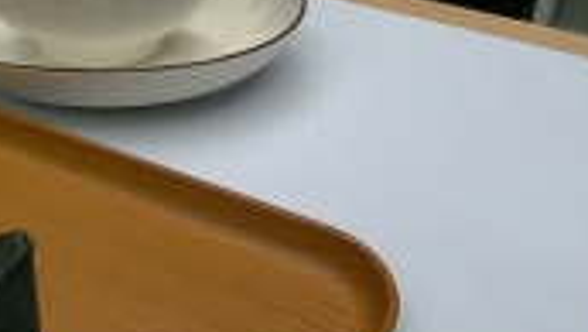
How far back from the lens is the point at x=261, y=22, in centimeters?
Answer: 36.5 cm
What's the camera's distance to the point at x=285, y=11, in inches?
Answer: 14.0 in
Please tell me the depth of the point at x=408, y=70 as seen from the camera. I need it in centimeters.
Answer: 37.0 cm
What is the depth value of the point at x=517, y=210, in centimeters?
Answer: 27.8 cm
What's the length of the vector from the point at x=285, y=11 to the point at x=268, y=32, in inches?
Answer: 0.5 in
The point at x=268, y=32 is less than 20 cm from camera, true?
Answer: no
